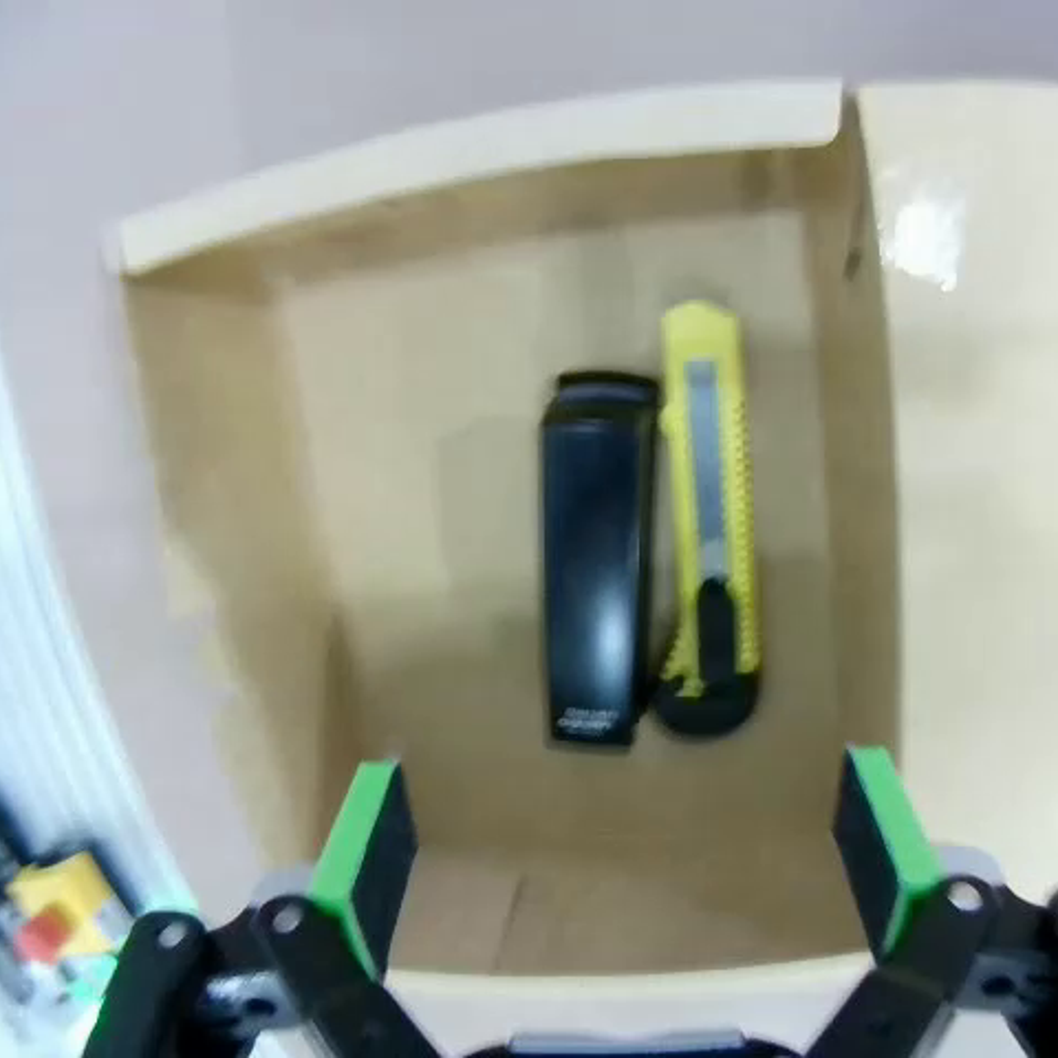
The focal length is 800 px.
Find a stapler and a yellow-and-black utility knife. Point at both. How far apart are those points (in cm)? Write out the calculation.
Stapler: at (594, 563), depth ≈ 23.4 cm
Yellow-and-black utility knife: at (706, 519), depth ≈ 25.4 cm
Gap in the image plane ≈ 3.8 cm
Depth gap = 25.4 - 23.4 = 2.0 cm
Straight-line distance = sqrt(gap in the image plane^2 + depth gap^2) = sqrt(3.8^2 + 2.0^2) = 4.3 cm
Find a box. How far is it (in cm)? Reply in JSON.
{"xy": [219, 508], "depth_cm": 22.0}
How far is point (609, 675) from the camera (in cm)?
24.4
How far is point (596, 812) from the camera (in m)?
0.30
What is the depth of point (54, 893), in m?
0.46
